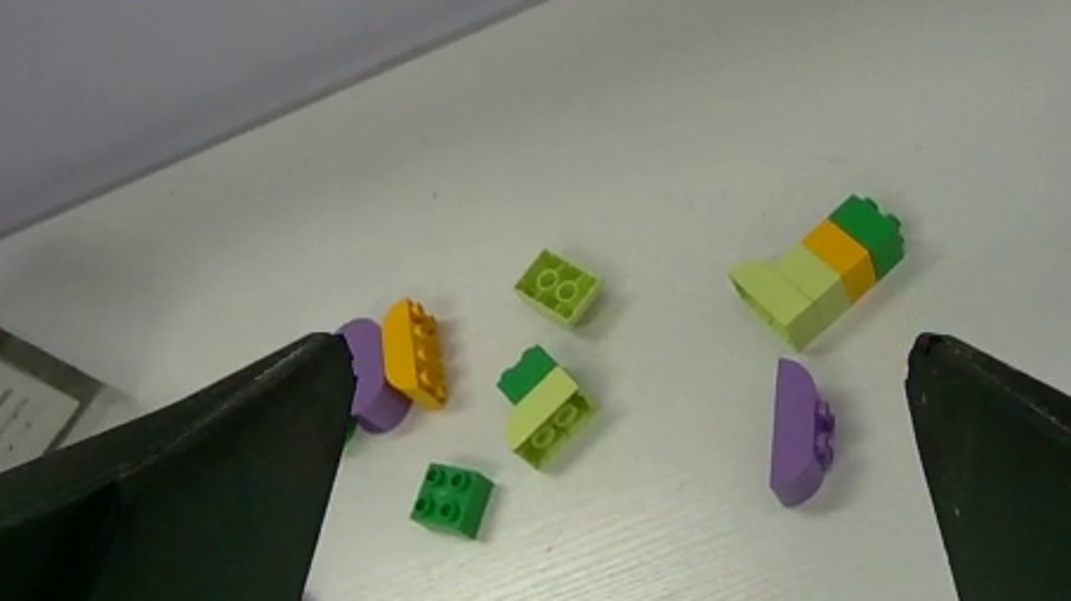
Prompt: width of the green lego at (456, 493) less than 7cm? True or false?
Response: true

Prompt: Given that the green lego at (456, 493) won't move, must the purple lego at (803, 418) go left or right to reach it?
Response: left

